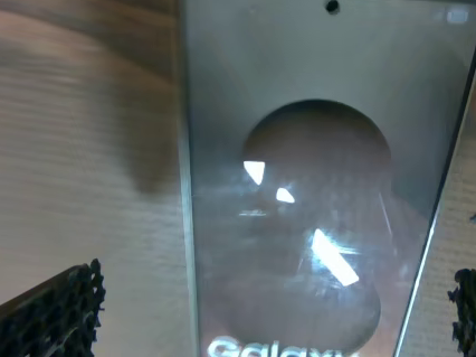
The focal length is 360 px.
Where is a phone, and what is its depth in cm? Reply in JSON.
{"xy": [330, 71], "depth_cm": 10.3}
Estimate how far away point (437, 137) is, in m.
0.111
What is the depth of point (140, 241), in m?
0.129
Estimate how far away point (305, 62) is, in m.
0.102
